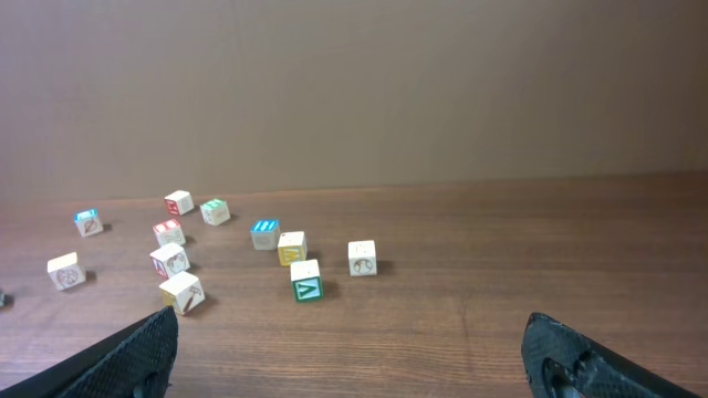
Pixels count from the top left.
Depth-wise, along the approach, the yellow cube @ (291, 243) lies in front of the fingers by 295 millimetres.
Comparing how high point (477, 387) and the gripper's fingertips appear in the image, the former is lower.
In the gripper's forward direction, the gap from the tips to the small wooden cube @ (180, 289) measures 223 millimetres.
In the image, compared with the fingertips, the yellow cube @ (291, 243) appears higher.
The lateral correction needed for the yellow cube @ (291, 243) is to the left.
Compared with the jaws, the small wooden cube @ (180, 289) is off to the left.
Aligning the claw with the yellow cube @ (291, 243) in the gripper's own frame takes 73 millimetres left and 157 millimetres down.
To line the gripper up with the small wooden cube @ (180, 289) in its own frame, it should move 177 millimetres left and 168 millimetres down.
